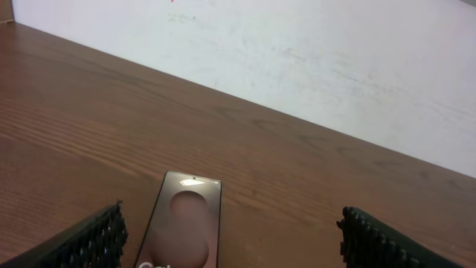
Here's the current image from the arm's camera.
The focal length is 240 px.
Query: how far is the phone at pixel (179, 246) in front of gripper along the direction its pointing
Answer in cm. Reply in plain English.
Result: Only counting the approach direction, the phone at pixel (179, 246) is forward of the fingertip plane by 10.0 cm.
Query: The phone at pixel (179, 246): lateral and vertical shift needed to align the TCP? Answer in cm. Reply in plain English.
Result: Along its own axes, the gripper should go toward the phone at pixel (179, 246) by 6.1 cm to the left and 13.9 cm down.
